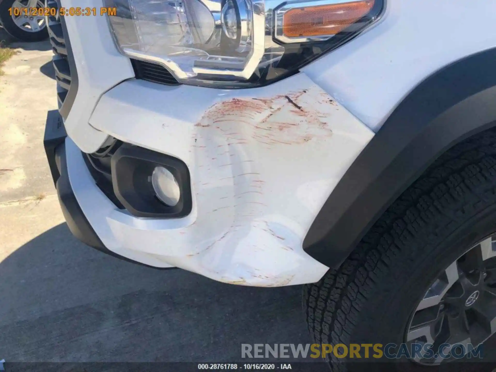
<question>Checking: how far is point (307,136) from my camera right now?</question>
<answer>1.46 m</answer>
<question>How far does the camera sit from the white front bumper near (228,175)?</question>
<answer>1.50 m</answer>
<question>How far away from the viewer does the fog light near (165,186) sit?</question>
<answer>1.63 m</answer>
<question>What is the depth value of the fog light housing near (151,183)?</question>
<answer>1.65 m</answer>
